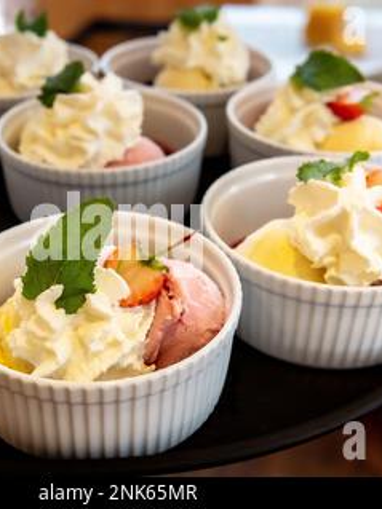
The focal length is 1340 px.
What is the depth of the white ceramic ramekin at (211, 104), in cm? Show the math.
Edges: (105, 51), (225, 151)
True span ≈ 7.8 cm
Span in pixels = √((225 - 105)² + (151 - 51)²) = 156 px
Distance = focal length · true span / span in pixels = 1340 · 7.8 / 156 = 67.0 cm
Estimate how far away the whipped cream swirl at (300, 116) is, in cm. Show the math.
Edges: (316, 92), (281, 146)
True span ≈ 2.8 cm
Span in pixels = √((316 - 281)² + (146 - 92)²) = 64 px
Distance = focal length · true span / span in pixels = 1340 · 2.8 / 64 = 58.6 cm
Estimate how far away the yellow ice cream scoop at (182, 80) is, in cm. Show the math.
Edges: (155, 79), (217, 86)
True span ≈ 3.0 cm
Span in pixels = √((217 - 155)² + (86 - 79)²) = 62 px
Distance = focal length · true span / span in pixels = 1340 · 3.0 / 62 = 64.8 cm
